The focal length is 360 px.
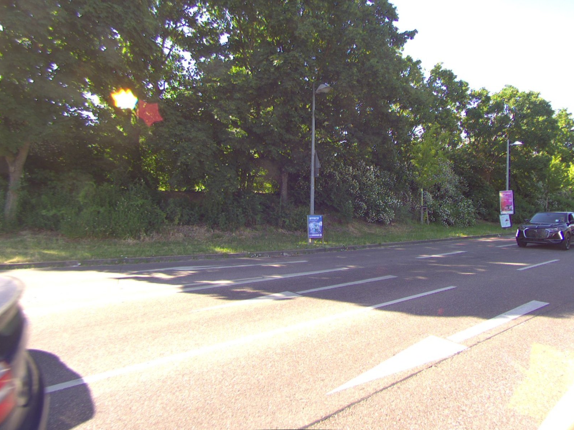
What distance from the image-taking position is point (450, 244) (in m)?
15.7

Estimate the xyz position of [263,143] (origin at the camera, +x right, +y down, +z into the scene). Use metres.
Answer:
(-0.95, -2.84, 14.71)

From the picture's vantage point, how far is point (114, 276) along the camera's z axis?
806 cm

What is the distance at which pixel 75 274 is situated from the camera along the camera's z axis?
841cm

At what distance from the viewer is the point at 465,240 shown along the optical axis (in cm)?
1746

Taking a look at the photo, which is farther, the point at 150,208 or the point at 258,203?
the point at 258,203

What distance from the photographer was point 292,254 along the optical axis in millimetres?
12334

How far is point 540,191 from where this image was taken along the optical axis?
35.9m

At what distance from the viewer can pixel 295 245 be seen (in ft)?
43.5

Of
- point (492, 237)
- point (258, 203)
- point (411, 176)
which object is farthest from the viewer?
point (411, 176)

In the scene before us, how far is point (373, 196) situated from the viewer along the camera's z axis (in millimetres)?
20683

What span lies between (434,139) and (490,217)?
9.69m

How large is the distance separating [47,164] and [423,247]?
16187mm

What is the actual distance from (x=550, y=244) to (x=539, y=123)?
1876 cm

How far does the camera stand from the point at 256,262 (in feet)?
34.1

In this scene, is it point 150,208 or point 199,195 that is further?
point 199,195

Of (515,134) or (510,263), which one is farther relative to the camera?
(515,134)

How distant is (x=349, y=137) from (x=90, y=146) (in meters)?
11.9

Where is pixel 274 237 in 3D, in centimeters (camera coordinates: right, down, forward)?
(-50, 90, 1523)

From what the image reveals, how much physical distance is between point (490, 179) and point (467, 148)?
217 inches

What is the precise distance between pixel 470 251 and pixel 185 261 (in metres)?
9.96

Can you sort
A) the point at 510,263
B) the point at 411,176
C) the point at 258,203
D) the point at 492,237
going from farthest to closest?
the point at 411,176 > the point at 492,237 > the point at 258,203 > the point at 510,263

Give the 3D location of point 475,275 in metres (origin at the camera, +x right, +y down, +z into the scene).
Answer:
(4.34, 1.34, 8.10)
